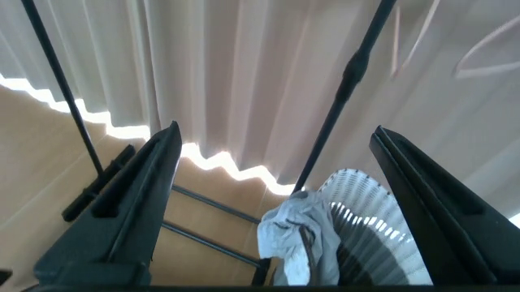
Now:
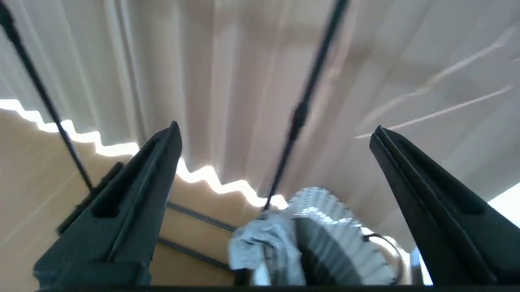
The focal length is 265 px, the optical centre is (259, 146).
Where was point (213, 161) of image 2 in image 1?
[230, 147]
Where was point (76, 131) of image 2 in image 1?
[88, 111]
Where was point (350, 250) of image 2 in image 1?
[390, 241]
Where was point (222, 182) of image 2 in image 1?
[240, 169]
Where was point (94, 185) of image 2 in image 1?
[103, 168]
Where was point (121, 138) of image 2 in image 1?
[133, 120]
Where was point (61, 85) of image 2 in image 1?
[72, 59]
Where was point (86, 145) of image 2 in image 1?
[97, 126]
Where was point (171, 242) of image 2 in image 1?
[185, 231]
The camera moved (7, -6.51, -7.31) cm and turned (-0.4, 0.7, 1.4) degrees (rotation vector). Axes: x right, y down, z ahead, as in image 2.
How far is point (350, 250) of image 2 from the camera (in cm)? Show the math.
Same point in image 1: (390, 241)
Lens distortion: small
With the camera's turn undone = (390, 241) rotated by (0.4, -0.7, -1.4) degrees = (388, 235)
Disparity in x = 388 - 350 = 38 px
Pixels from centre = 388 - 259 = 129 px
Depth = (focal length * move right - pixels from centre * move ahead) / disparity = (265 * 7 - 129 * (-7.31)) / 38 = (1855 - (-942.99)) / 38 = 2797.99 / 38 = 73.6 cm
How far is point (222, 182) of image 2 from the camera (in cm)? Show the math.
Same point in image 1: (240, 169)
Lens distortion: small
With the camera's turn undone = (240, 169) rotated by (0.4, -0.7, -1.4) degrees = (237, 168)
Disparity in x = 237 - 222 = 15 px
Pixels from centre = 237 - 259 = -22 px
Depth = (focal length * move right - pixels from centre * move ahead) / disparity = (265 * 7 - (-22) * (-7.31)) / 15 = (1855 - 160.82) / 15 = 1694.18 / 15 = 112.9 cm
